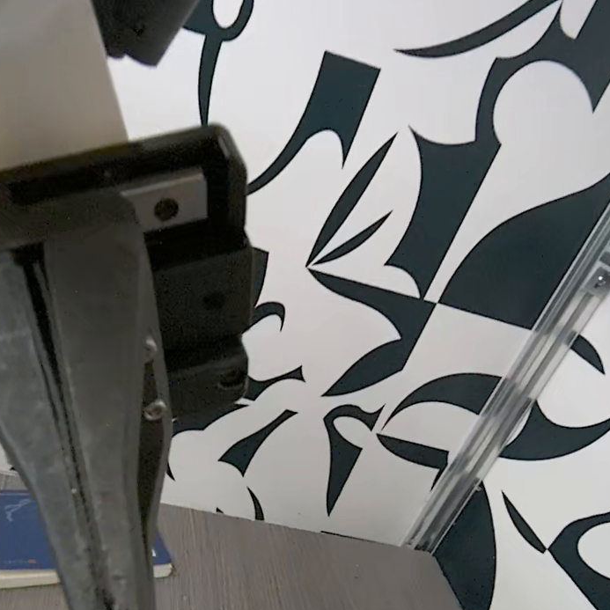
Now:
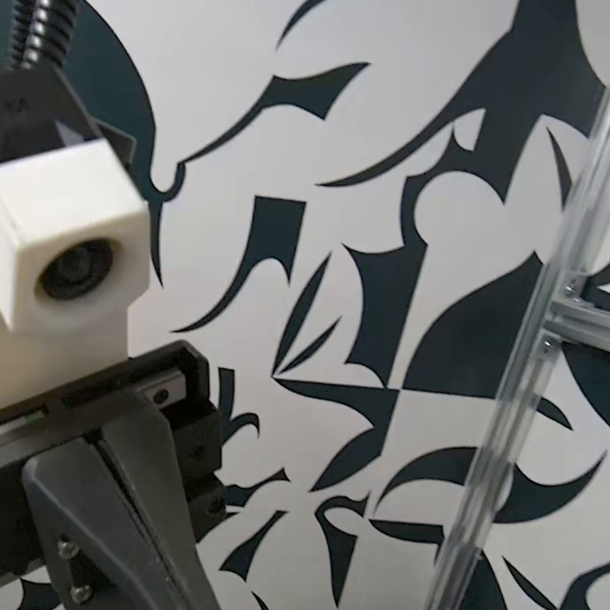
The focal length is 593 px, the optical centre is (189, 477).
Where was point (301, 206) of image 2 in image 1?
[374, 73]
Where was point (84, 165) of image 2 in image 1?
out of view
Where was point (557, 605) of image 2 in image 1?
[546, 545]
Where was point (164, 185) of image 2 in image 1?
[226, 19]
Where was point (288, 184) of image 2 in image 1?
[364, 43]
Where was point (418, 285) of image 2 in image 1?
[480, 190]
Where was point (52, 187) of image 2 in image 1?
out of view
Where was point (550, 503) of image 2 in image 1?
[563, 445]
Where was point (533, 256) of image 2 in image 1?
[609, 177]
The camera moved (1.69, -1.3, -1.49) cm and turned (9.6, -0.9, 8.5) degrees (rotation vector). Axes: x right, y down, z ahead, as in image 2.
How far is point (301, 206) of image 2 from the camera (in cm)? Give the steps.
In image 1: (374, 73)
Lens distortion: small, but non-square pixels can throw off triangulation
Depth by eye ~ 61.8 cm
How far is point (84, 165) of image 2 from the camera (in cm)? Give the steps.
In image 1: out of view, so can't triangulate
Depth by eye ~ 12.3 cm
